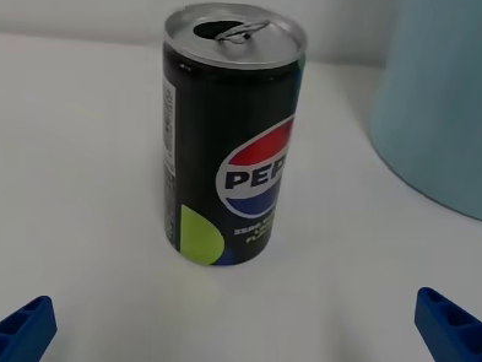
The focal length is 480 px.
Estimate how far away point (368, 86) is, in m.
0.371
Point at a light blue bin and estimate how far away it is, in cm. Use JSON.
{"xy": [456, 101], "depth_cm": 23.7}
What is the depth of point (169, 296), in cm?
20.3
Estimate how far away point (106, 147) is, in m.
0.279
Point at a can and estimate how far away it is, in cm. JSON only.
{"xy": [229, 92], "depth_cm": 15.9}
